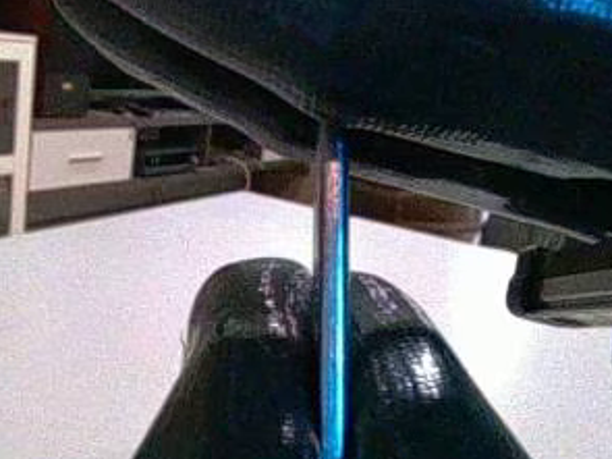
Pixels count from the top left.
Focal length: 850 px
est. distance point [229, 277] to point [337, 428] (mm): 30
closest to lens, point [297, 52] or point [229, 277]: point [297, 52]
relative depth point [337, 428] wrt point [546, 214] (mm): -33
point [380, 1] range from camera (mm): 72
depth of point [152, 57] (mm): 87
